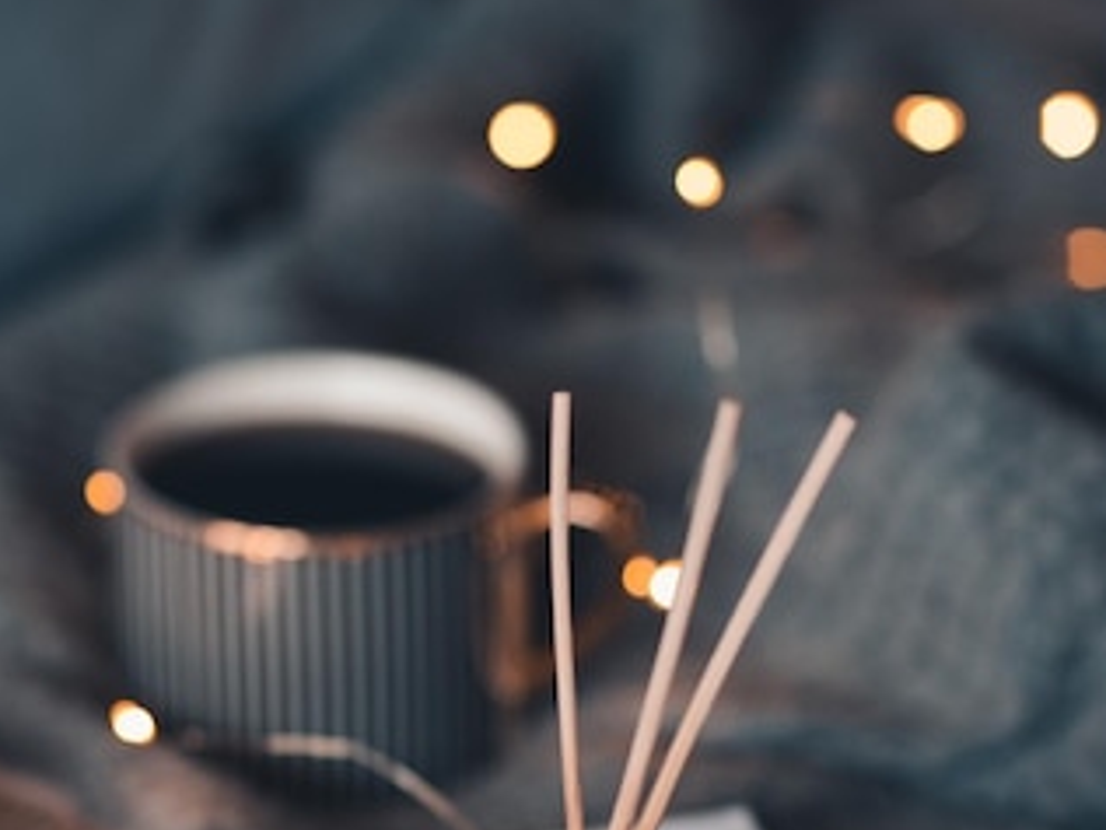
1. What's the range from the camera to the reed stick at pixel x=572, y=765?
26.0 inches
2. Please determine how far apart the surface at x=810, y=376 and the ceramic mug at pixel x=337, y=562 are.
7.1 inches
3. Please tell me the depth of the ceramic mug at pixel x=337, y=562 as seen from the camera.
31.5 inches
4. Quick one: depth of the surface at x=603, y=569?
36.0 inches
5. I want to know how far the surface at x=337, y=453 is from the camera.
33.8 inches
6. Distance of the surface at x=810, y=376 from camera < 80 inches? (yes/no)
yes
7. Find the distance between the surface at x=222, y=614 and the camera.
32.1 inches
